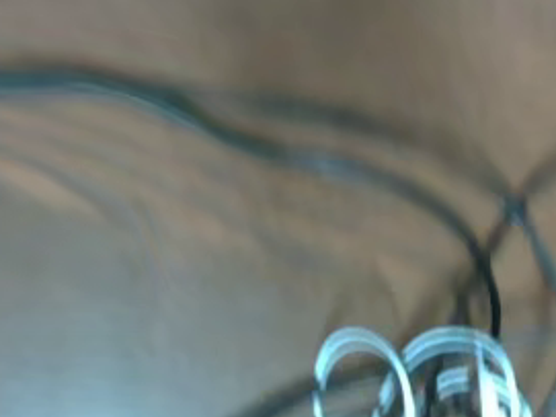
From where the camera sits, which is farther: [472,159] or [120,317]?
[472,159]

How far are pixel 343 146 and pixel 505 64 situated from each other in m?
0.096

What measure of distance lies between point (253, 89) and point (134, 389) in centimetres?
14.4

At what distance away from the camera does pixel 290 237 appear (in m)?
0.313

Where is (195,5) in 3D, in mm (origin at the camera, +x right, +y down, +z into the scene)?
(-35, -91, 320)

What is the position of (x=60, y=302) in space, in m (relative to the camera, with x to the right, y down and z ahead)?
(-0.090, 0.041, 0.300)

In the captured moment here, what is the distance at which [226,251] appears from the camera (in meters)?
0.309

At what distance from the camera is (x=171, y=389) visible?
30.0cm

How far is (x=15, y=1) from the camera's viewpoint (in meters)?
0.312

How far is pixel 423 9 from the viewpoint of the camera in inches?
13.04

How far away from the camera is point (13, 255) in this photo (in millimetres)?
300

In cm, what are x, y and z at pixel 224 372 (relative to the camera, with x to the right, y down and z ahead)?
(-2.3, 7.4, 30.3)

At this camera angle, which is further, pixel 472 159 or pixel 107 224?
pixel 472 159

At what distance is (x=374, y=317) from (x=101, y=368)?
0.123m

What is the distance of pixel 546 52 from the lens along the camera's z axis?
0.336 m

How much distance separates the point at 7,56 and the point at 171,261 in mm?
108

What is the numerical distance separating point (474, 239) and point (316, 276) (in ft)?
0.267

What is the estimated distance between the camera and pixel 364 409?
30.7 centimetres

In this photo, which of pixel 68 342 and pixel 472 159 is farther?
pixel 472 159

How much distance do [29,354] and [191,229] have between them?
3.33 inches

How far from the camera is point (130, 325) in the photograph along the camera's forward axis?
302 millimetres
